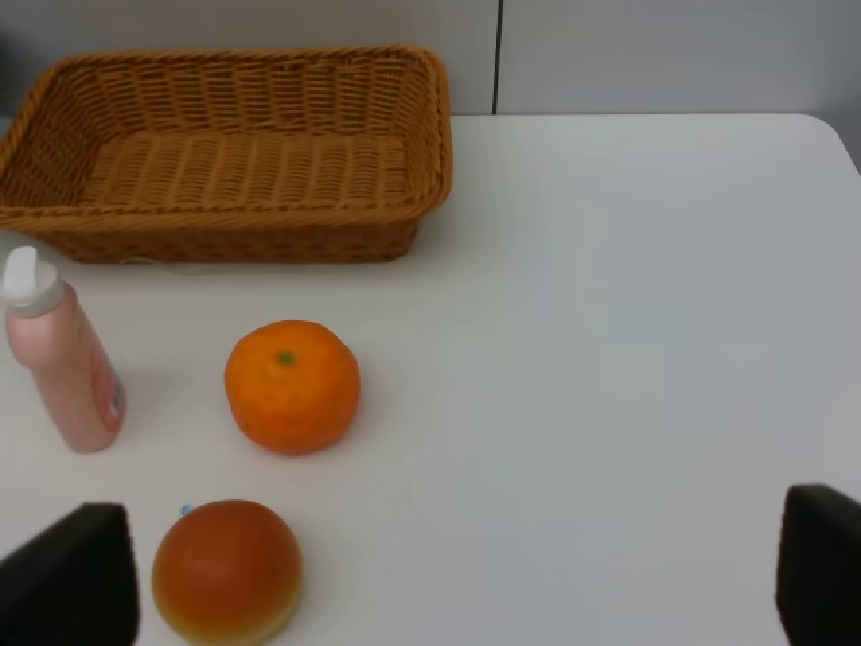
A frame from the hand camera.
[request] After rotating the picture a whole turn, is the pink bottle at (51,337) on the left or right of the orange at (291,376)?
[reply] left
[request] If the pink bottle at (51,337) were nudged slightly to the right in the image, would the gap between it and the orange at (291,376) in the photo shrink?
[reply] yes
